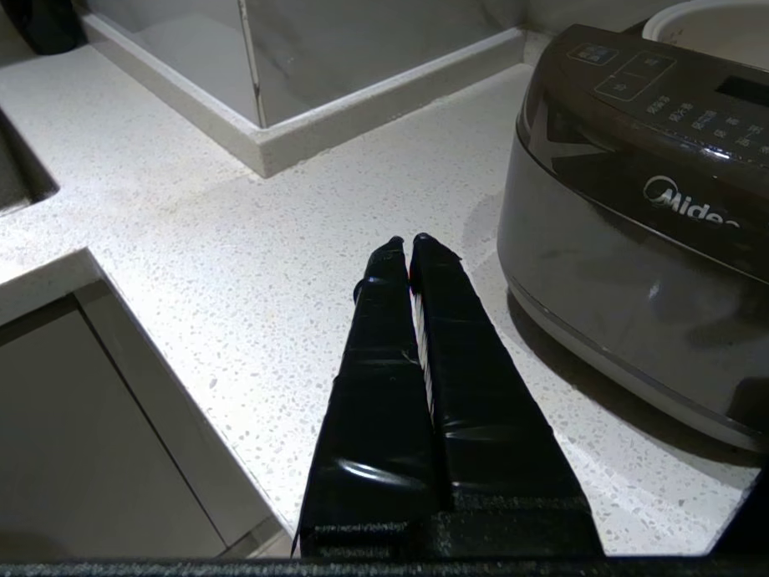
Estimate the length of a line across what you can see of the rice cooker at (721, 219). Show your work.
Actual span ~ 17.4 cm
Endpoints: (671, 415), (761, 69)
Apparent span = sqrt((761 - 671)**2 + (415 - 69)**2) = 358 px
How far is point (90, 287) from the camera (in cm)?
49.7
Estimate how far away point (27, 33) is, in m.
0.727
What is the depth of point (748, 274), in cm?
21.5
